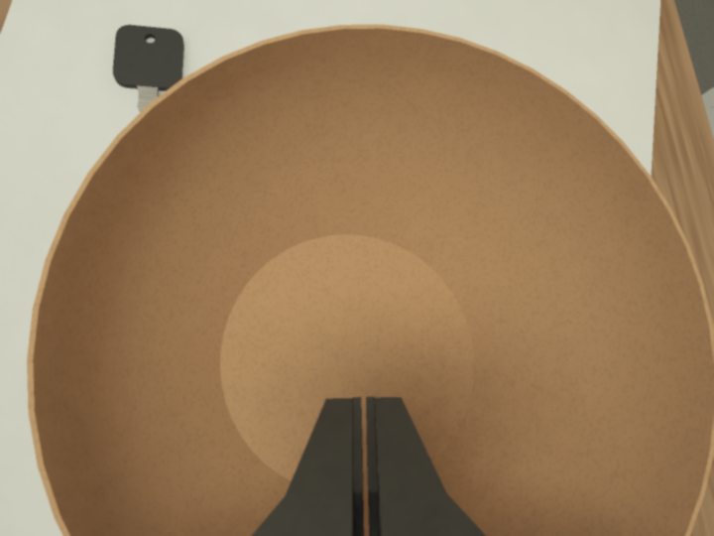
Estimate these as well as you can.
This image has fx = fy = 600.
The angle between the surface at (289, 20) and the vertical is 90 deg.
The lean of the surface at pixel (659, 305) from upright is 11 deg.
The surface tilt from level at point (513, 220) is 59 deg.
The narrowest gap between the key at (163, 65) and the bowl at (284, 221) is 0.05 m.
